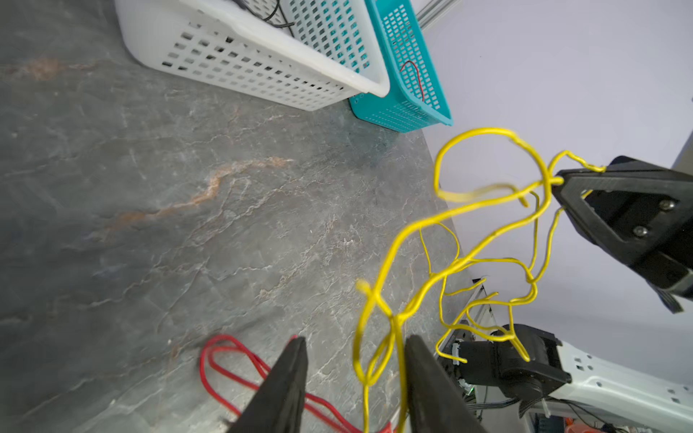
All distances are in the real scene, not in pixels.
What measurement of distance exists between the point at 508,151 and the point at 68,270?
776mm

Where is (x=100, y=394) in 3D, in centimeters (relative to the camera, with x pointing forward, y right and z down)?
(13.2, -13.6, 9.2)

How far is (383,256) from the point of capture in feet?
1.21

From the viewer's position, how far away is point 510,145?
0.63m

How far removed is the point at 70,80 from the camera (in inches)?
6.32

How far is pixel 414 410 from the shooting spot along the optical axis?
0.266 feet

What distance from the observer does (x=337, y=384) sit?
0.24m

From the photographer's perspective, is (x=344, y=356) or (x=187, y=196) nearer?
(x=187, y=196)

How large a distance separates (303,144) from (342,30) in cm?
14.7

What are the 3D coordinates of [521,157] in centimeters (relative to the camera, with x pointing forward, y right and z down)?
(61.9, 43.4, -13.2)

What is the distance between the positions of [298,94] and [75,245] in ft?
0.71

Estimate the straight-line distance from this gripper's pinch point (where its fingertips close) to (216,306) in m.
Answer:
0.14

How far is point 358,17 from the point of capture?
12.00 inches

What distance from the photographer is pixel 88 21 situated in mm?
177

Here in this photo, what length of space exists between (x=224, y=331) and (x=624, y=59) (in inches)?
32.49

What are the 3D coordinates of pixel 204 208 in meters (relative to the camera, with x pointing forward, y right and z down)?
(0.200, -0.120, -0.004)

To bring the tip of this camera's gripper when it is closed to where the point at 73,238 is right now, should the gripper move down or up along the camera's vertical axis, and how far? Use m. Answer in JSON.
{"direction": "up", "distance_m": 0.037}

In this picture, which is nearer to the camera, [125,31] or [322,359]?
[125,31]

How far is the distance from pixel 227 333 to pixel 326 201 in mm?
171

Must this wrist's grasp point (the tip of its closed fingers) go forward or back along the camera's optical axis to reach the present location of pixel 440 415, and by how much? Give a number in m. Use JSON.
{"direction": "back", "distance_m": 0.033}

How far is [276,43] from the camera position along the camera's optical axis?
161mm

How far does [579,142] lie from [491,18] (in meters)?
0.36

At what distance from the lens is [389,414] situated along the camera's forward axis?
286 mm

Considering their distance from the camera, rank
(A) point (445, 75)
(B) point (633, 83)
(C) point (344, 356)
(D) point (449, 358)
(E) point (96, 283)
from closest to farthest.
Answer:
(E) point (96, 283) → (C) point (344, 356) → (D) point (449, 358) → (B) point (633, 83) → (A) point (445, 75)

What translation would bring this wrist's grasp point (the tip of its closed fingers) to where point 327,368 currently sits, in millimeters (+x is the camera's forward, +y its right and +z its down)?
(147, -22, 93)

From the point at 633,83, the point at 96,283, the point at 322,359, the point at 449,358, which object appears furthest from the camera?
the point at 633,83
